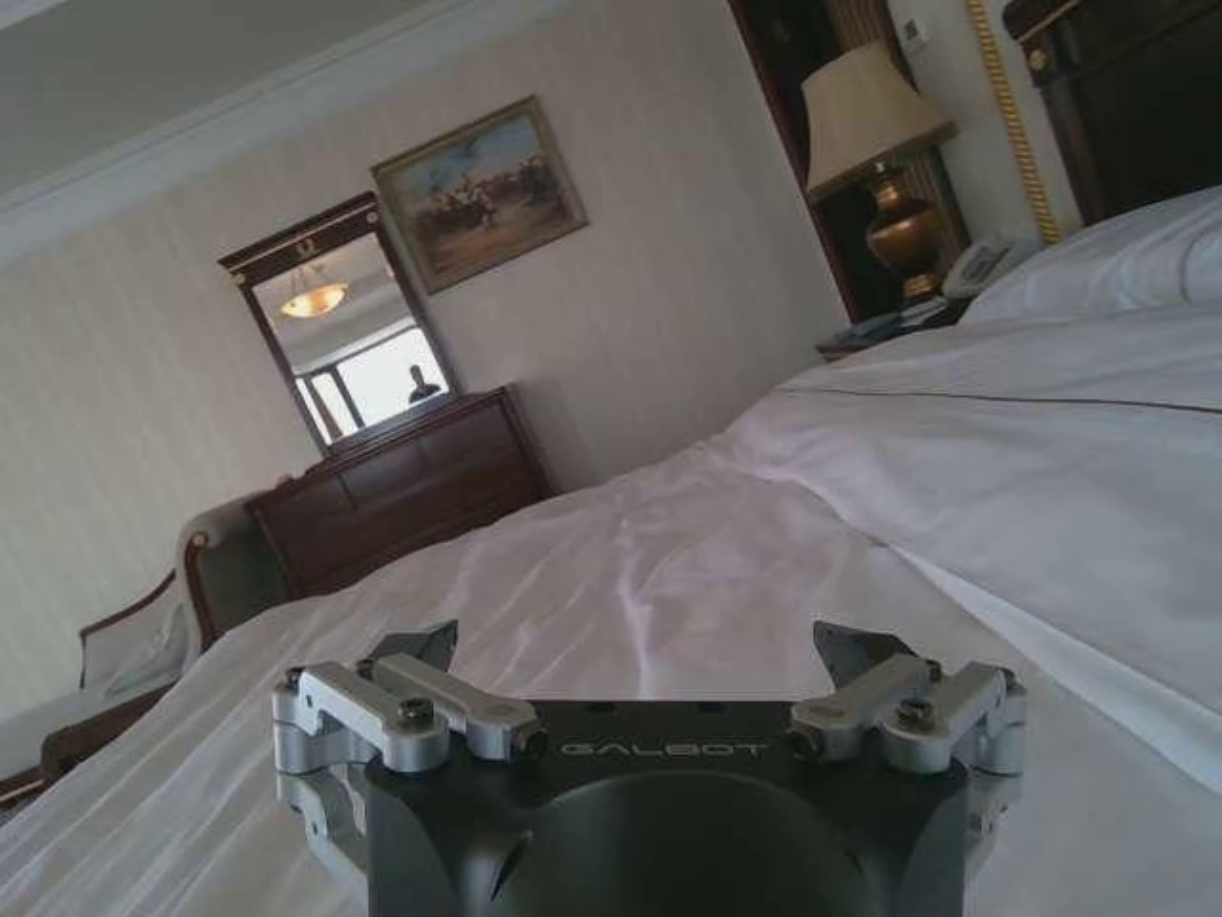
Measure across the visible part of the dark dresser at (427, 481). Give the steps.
Actual size ≈ 112.8 cm
Edges: (276, 551), (527, 435)
Size in pixels = √((527 − 276)² + (551 − 435)²) = 277 px
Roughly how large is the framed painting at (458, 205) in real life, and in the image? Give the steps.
Actual size ≈ 77.8 cm
Edges: (401, 231), (561, 159)
Size in pixels = √((561 − 401)² + (231 − 159)²) = 175 px
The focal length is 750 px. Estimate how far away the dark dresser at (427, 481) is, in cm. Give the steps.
Depth = focal length × actual size / size in pixels = 750 × 112.8 / 277 = 305.4 cm
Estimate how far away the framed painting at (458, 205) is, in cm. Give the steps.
Depth = focal length × actual size / size in pixels = 750 × 77.8 / 175 = 333.4 cm
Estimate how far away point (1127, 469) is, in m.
0.458
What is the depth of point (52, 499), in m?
3.405
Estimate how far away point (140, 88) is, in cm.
281.3
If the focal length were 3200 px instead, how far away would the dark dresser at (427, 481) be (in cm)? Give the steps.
Depth = focal length × actual size / size in pixels = 3200 × 112.8 / 277 = 1303.1 cm
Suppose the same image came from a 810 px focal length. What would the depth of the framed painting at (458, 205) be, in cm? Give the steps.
Depth = focal length × actual size / size in pixels = 810 × 77.8 / 175 = 360.1 cm
